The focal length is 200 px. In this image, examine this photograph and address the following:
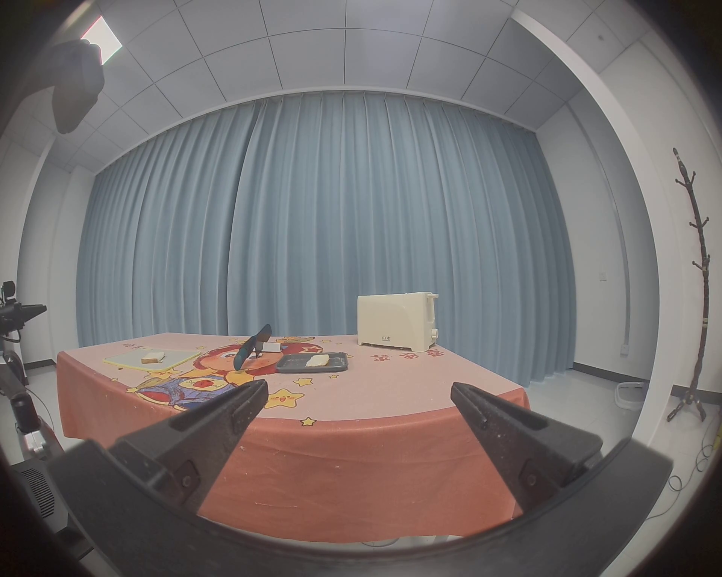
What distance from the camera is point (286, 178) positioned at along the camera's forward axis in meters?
1.293

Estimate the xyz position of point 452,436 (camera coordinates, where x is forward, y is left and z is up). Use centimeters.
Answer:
(20.0, -11.7, -18.9)

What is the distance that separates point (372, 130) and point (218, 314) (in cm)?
186.5

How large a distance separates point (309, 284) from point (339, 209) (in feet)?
1.844

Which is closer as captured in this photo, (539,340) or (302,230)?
(302,230)

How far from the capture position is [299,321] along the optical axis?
1.263m

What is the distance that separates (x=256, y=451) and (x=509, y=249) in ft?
6.189

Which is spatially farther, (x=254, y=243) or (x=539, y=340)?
(x=539, y=340)

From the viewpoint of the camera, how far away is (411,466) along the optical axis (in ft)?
0.627

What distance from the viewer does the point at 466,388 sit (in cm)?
8.9

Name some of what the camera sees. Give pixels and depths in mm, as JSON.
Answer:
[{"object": "grey plate", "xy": [290, 366], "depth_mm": 390}]

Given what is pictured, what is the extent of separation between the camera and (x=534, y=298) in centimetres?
136.9

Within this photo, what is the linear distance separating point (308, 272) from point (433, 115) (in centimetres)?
184.0

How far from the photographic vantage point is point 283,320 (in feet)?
4.106

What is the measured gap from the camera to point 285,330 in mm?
1244

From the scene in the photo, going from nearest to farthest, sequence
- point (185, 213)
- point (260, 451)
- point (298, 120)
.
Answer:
1. point (260, 451)
2. point (185, 213)
3. point (298, 120)

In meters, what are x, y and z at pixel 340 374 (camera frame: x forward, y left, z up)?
(0.373, 0.040, -0.172)

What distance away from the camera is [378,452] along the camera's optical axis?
0.192 meters
